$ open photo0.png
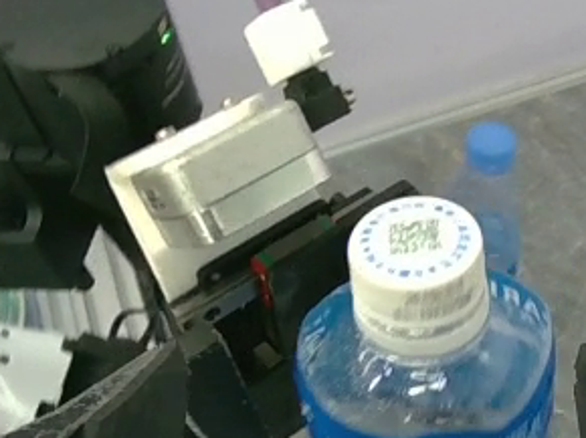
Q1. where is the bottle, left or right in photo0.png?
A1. Right

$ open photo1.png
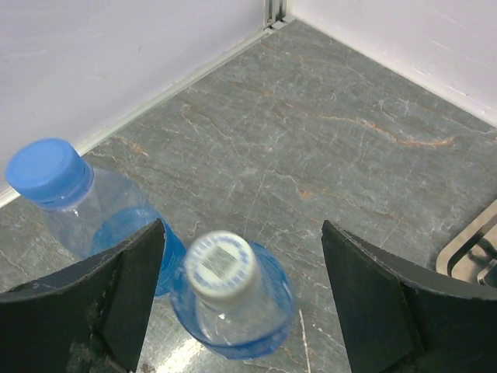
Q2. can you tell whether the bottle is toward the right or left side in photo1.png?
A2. Left

